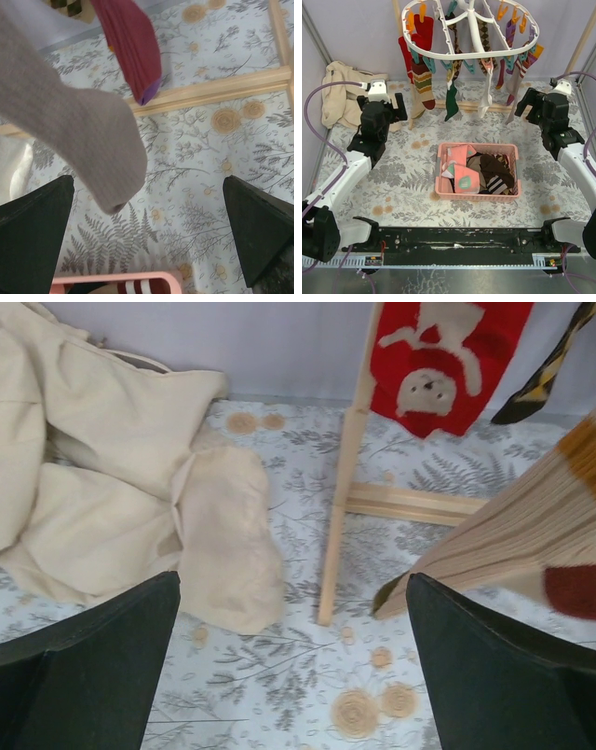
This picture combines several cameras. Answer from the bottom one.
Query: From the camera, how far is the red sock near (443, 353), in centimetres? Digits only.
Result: 23.3
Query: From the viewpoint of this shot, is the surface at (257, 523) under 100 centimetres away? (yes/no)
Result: yes
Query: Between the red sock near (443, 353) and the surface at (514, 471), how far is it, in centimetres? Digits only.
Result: 30.8
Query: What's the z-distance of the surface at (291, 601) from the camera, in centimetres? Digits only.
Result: 39.1
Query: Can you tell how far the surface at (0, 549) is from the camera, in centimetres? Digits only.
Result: 37.1
